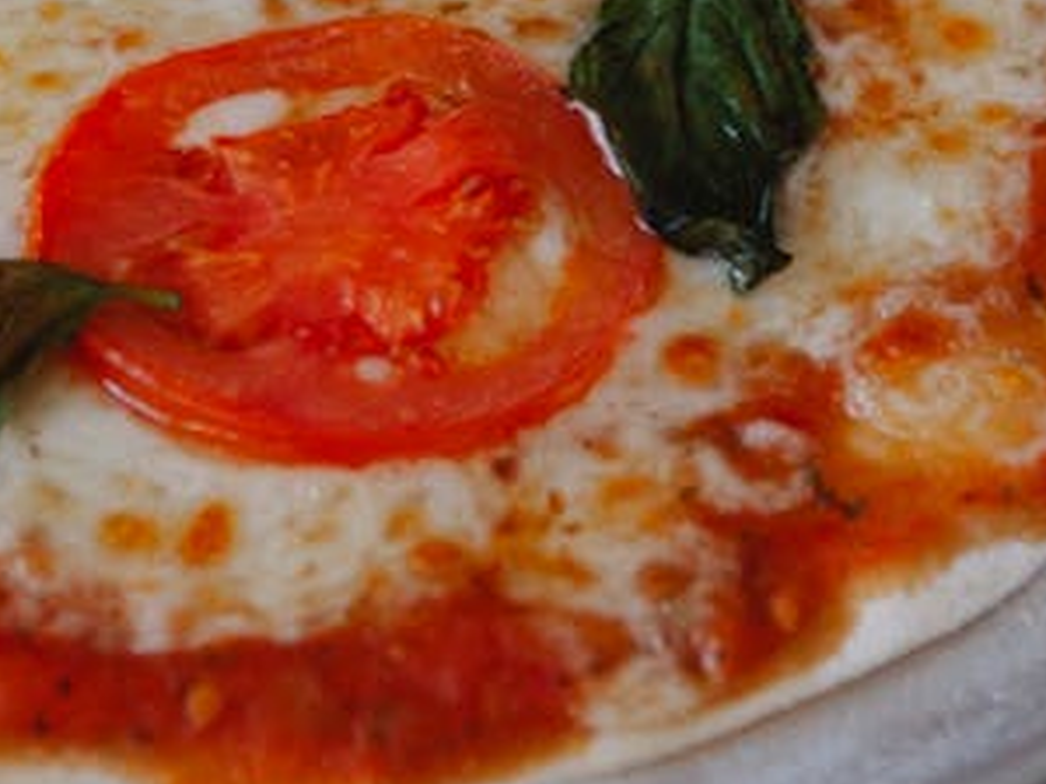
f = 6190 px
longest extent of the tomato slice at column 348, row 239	6.6 cm
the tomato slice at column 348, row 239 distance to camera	64.9 cm
